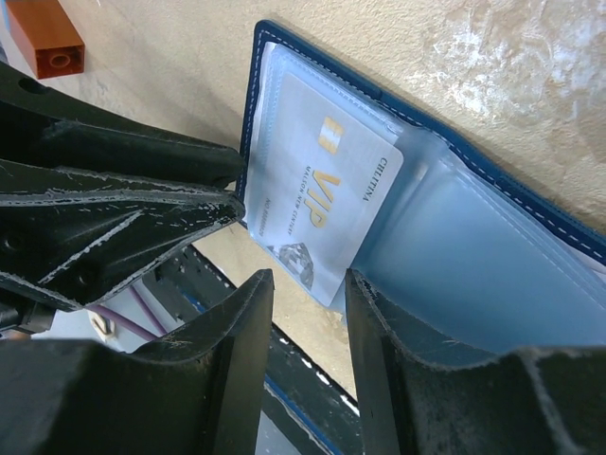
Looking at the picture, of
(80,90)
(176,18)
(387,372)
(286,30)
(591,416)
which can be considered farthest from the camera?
(80,90)

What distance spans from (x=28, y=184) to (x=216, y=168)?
6.4 cm

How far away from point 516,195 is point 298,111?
7.5 centimetres

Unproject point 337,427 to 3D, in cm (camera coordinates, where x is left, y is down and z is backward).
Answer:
(-1.7, 12.3, -23.4)

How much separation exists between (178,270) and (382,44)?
0.255 metres

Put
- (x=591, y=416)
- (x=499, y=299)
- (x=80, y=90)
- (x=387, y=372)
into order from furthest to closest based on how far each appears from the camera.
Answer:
(x=80, y=90) → (x=499, y=299) → (x=387, y=372) → (x=591, y=416)

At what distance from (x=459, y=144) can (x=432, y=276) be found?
41mm

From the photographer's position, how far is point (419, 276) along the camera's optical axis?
12.1cm

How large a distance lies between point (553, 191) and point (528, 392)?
0.082m

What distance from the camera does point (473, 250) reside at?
102mm

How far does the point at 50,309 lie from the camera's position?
0.149 metres

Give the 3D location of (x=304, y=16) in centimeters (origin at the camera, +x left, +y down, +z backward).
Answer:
(0.2, -7.4, -12.6)

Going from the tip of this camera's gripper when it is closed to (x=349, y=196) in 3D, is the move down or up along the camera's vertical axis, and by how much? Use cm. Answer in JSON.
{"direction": "up", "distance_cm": 3.1}

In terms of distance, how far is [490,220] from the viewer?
3.75 inches

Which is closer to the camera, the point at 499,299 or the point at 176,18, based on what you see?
the point at 499,299

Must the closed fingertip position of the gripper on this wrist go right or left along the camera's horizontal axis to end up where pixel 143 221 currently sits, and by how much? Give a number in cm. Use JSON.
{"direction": "left", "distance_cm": 6.0}

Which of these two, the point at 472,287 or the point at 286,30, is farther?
the point at 286,30

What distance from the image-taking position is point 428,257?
115 millimetres

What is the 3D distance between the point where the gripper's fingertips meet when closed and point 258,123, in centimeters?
6.6

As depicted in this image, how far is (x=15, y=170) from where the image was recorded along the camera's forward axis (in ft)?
0.370

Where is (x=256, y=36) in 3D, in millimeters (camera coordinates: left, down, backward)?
(20, -74, -139)

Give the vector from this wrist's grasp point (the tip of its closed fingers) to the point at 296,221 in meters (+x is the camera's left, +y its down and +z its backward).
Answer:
(0.004, -0.023, -0.009)

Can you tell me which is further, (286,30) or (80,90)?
(80,90)

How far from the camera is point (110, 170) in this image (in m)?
0.149

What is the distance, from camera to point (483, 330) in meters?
0.108

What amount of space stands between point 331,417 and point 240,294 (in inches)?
6.26

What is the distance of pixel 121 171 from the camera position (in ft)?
0.494
